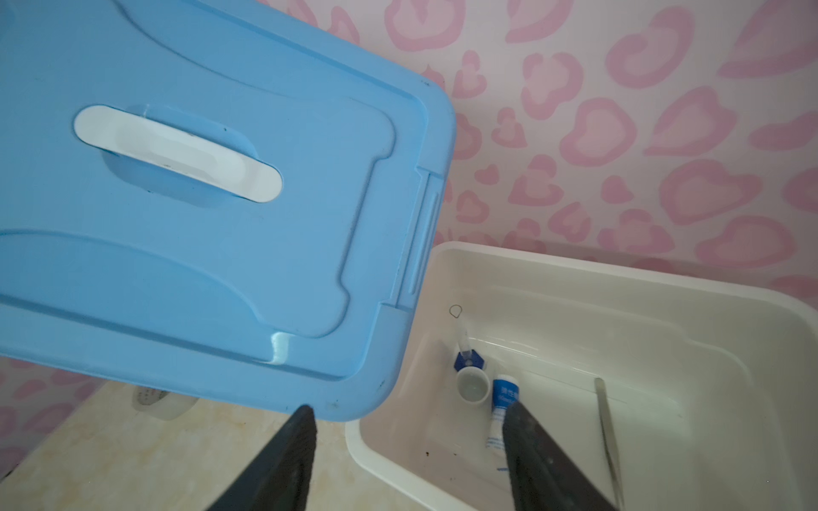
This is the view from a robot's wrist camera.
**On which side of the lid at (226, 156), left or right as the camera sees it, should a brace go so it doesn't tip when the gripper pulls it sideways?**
right

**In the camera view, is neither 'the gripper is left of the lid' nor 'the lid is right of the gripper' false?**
no

